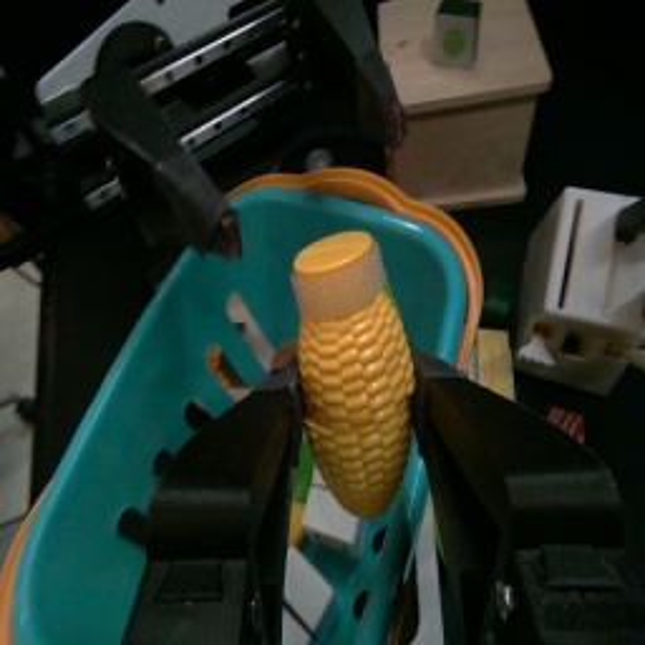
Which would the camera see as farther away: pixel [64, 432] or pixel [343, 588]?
pixel [64, 432]
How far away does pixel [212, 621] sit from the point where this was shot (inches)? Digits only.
2.5
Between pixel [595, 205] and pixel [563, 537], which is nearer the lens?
pixel [563, 537]
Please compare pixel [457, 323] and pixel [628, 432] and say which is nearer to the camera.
pixel [457, 323]
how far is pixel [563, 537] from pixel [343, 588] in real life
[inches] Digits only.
6.8
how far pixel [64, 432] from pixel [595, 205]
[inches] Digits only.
16.3
